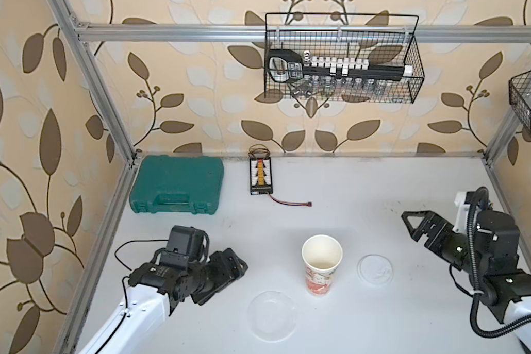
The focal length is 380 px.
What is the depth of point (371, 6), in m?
0.90
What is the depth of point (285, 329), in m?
0.88
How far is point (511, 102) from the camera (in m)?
0.91
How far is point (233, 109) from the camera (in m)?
1.14
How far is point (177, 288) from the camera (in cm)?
59.7
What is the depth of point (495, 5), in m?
0.90
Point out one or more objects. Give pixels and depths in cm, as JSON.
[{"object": "black handled scissors", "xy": [289, 56], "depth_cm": 82.0}, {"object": "white black connector strip", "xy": [324, 64], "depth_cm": 83.0}]
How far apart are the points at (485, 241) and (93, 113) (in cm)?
105.4
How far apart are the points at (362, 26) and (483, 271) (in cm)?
64.0
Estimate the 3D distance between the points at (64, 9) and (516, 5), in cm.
107.1
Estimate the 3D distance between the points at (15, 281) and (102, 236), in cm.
33.7
